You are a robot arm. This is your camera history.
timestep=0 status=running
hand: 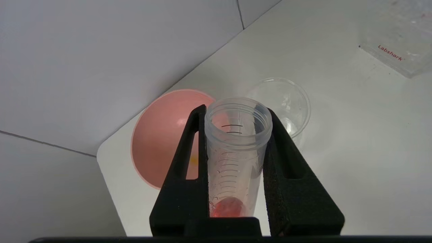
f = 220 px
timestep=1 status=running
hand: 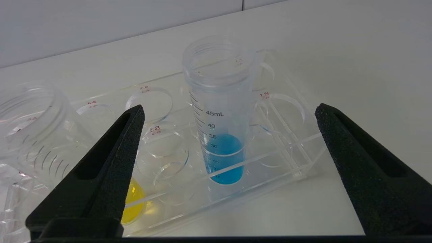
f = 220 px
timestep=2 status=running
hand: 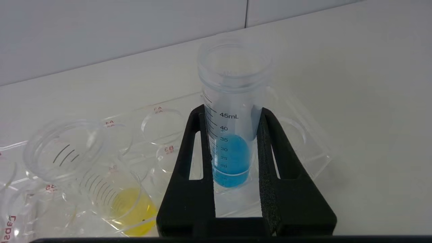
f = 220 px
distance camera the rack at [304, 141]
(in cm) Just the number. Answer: 22.5
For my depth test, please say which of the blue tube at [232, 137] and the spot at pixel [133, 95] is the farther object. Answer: spot at pixel [133, 95]
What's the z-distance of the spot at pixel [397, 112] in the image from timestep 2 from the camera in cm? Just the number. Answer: 24.4
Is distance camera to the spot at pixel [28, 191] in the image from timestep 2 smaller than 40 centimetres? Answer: yes
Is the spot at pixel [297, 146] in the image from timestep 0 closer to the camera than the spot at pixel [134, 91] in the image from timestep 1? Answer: no
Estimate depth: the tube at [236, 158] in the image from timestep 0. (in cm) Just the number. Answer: 10.1
